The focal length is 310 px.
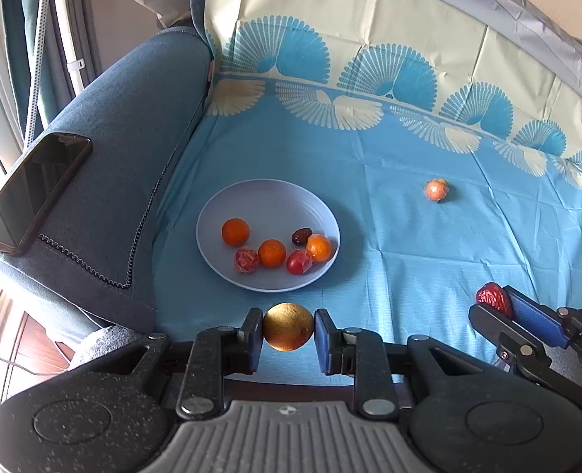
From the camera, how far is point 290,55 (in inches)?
25.36

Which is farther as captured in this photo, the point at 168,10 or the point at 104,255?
the point at 168,10

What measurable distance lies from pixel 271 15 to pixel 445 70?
1.516ft

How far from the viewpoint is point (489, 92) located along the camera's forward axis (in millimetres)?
670

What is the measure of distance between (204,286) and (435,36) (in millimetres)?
772

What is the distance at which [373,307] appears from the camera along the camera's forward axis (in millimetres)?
390

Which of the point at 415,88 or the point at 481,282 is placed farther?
the point at 415,88

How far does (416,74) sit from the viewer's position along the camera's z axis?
0.667 m

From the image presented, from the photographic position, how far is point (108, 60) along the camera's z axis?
0.798 metres

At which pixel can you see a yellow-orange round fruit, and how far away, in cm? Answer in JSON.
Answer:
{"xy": [288, 326], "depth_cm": 13.4}

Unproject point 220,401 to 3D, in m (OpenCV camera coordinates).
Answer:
(-0.016, 0.038, 0.062)

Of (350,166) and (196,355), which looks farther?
(350,166)

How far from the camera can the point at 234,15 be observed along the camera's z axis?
567mm

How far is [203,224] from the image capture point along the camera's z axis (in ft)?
1.343

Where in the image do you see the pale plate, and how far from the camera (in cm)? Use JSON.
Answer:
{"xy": [258, 201], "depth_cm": 46.7}

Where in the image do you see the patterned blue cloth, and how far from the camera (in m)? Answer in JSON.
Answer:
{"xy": [423, 255], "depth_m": 0.455}

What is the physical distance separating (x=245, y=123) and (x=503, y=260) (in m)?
0.582

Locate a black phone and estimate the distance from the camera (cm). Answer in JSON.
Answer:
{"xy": [34, 192], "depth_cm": 22.8}

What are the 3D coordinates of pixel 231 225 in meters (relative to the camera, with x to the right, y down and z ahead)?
(-0.079, -0.014, 0.406)

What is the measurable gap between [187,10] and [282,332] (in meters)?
0.819

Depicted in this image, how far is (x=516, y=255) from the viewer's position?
47.8 cm
